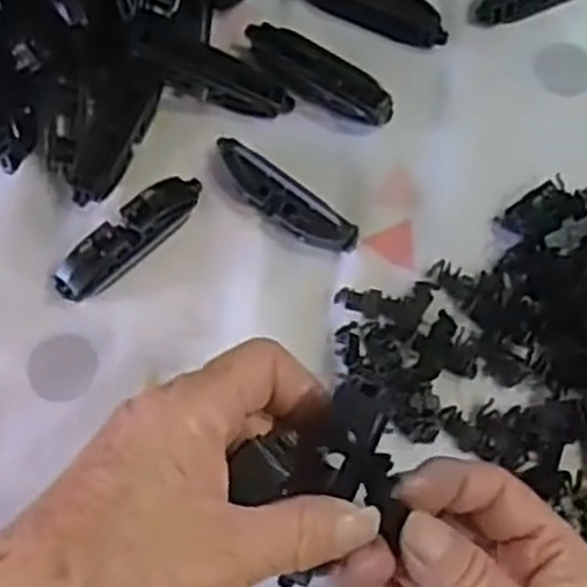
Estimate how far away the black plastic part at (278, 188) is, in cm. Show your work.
Endpoints: (216, 146), (354, 246)
Real size: about 8.1 cm
Apparent size = sqrt((354 - 216)^2 + (246 - 146)^2) = 170 px
Focal length: about 860 px
Depth = focal length * real size / apparent size = 860 * 8.1 / 170 = 41.0 cm
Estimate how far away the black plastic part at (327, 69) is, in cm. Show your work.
Endpoints: (244, 31), (391, 116)
Real size: about 8.4 cm
Apparent size = sqrt((391 - 244)^2 + (116 - 31)^2) = 170 px
Depth = focal length * real size / apparent size = 860 * 8.4 / 170 = 42.5 cm
